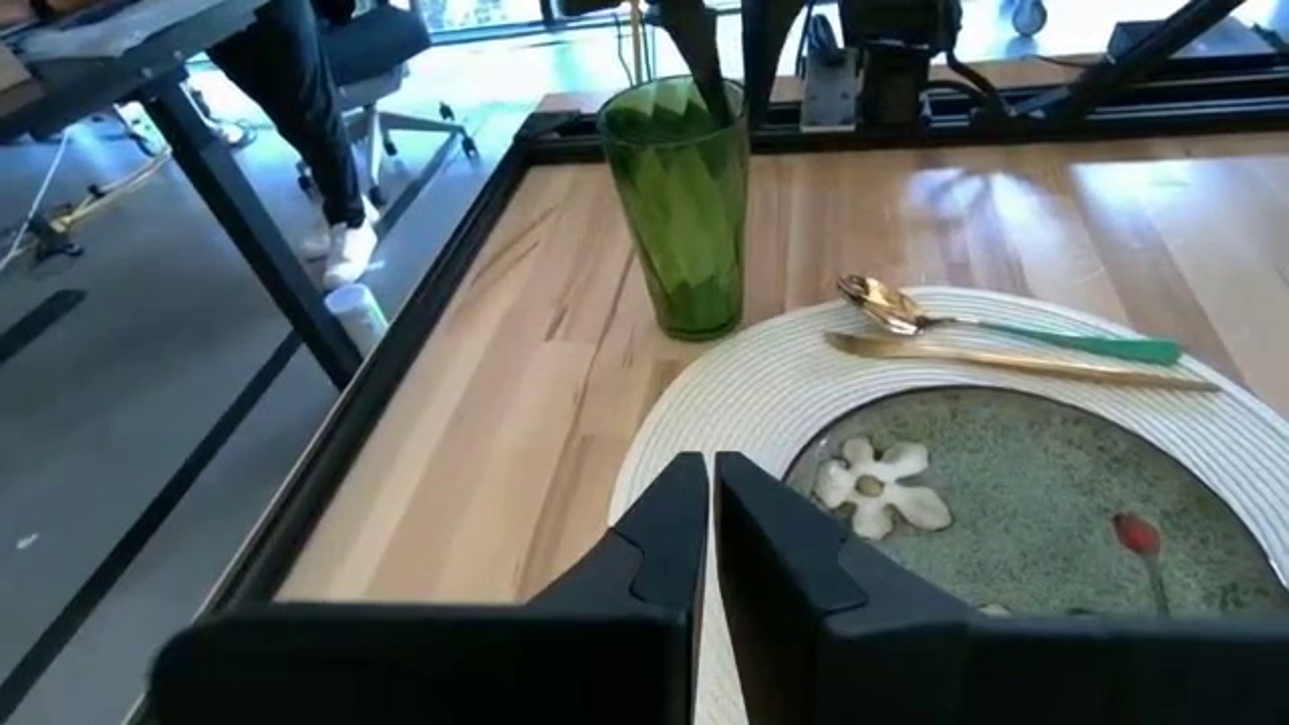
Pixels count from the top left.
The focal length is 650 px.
How long is the cup at 677,158 in actual size (inches)?
6.7
Which is more close to camera, the cup at 677,158 or the gold spoon at 889,305?
cup
To pick up the cup at 677,158, how wide is it across (inches)?
2.8
What's the range from the camera to the green handle (inches)?
15.3
